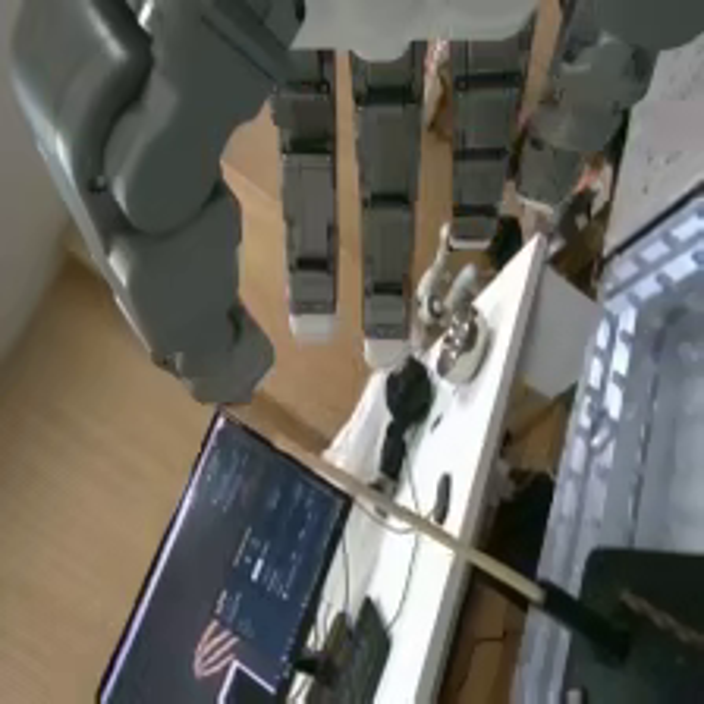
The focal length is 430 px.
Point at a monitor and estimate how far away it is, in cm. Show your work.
Position in the image: (224, 611)
Edge pixels: (158, 557), (312, 622)
Size in the image = √((312 - 158)² + (622 - 557)²) = 167 px
Real size ≈ 32.6 cm
Depth = focal length × real size / size in the image = 430 × 32.6 / 167 = 83.9 cm
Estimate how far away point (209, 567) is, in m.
0.864
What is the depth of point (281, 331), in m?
2.609
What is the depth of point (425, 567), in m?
0.623
